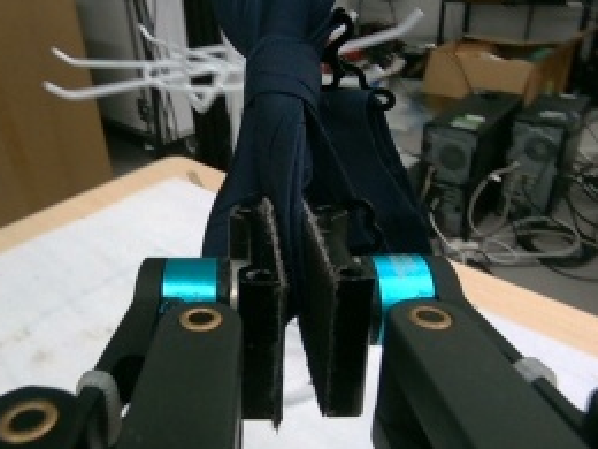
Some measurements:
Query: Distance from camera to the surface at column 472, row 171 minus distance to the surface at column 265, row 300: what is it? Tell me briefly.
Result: About 1481 millimeters further away.
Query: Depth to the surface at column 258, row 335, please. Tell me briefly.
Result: That's 81 millimeters.
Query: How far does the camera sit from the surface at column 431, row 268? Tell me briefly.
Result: 88 millimeters, roughly.
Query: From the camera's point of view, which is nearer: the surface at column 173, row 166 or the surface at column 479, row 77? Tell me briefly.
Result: That's the surface at column 173, row 166.
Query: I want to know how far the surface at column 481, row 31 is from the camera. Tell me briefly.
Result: Estimated at 3102 millimeters.
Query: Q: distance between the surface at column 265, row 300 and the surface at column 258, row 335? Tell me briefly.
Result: Straight line: 6 millimeters.
